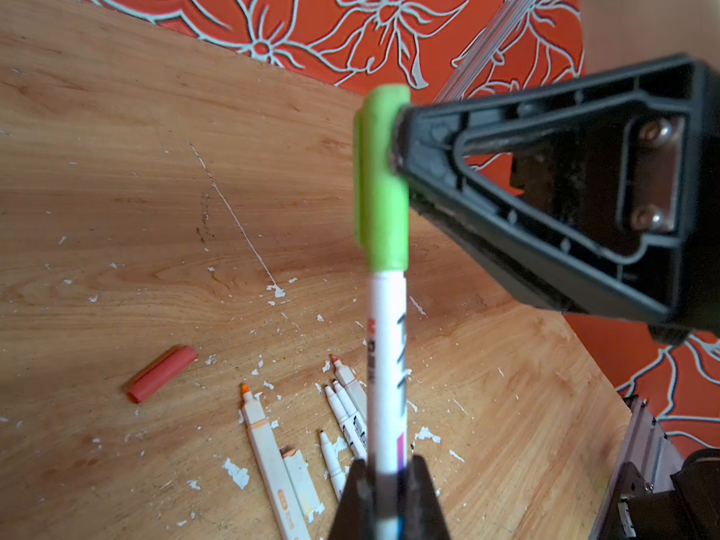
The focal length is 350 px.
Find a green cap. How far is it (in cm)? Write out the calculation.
Location: (379, 187)
Opposite edges: (354, 177), (400, 178)
Size in the image = √((400 - 354)² + (178 - 177)²) = 46 px
Actual size ≈ 1.2 cm
Distance = focal length × actual size / size in the image = 350 × 1.2 / 46 = 9.1 cm
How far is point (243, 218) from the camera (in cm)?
33.5
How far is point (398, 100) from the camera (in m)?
0.085
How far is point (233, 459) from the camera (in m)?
0.224
